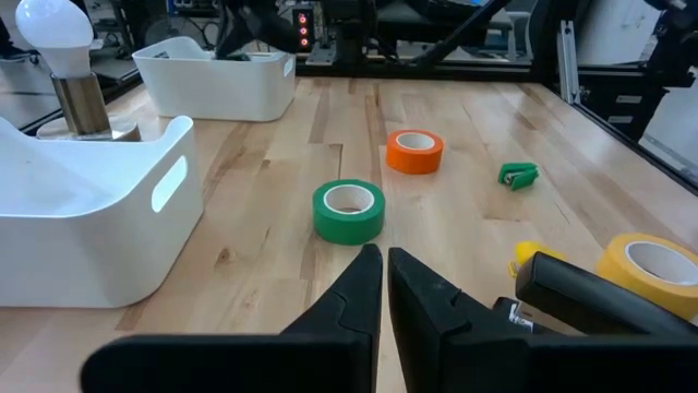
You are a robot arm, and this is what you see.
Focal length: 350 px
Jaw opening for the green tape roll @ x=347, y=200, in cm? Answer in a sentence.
Measured across, the green tape roll @ x=347, y=200 comes to 5.7 cm.

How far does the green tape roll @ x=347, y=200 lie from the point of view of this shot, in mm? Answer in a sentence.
The green tape roll @ x=347, y=200 lies at roughly 317 mm from the camera.

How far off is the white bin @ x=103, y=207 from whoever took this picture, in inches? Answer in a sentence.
From where the picture was taken, the white bin @ x=103, y=207 is about 7.2 in away.

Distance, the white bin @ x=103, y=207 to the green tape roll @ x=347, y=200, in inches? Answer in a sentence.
Going straight from the white bin @ x=103, y=207 to the green tape roll @ x=347, y=200 covers 7.2 in.

